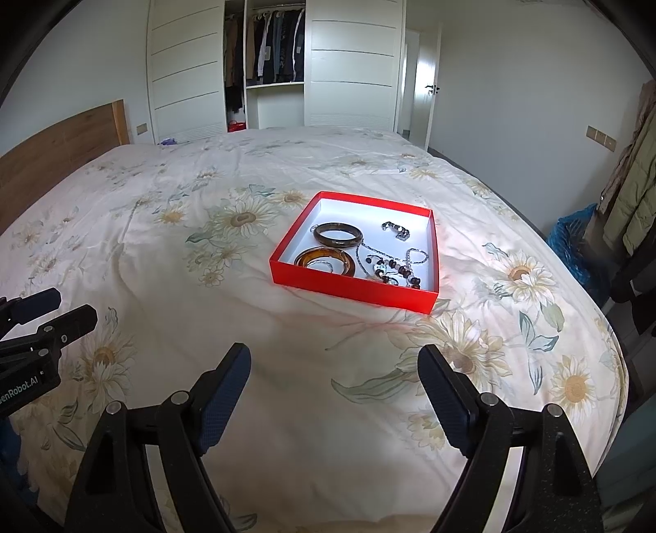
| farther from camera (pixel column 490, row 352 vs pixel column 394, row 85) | Pixel column 394, row 85 |
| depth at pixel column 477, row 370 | 22.4 cm |
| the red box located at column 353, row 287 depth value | 29.2 cm |
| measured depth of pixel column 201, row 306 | 28.9 cm |
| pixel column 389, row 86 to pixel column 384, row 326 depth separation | 139.6 cm |
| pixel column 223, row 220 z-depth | 44.1 cm |
